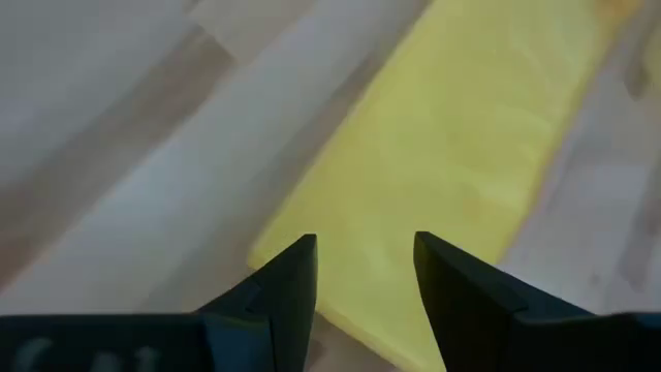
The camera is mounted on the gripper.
Horizontally, the yellow towel @ (430, 164) is offset from the gripper to the right.
To be level with the yellow towel @ (430, 164), the gripper must still advance 4.4 inches.
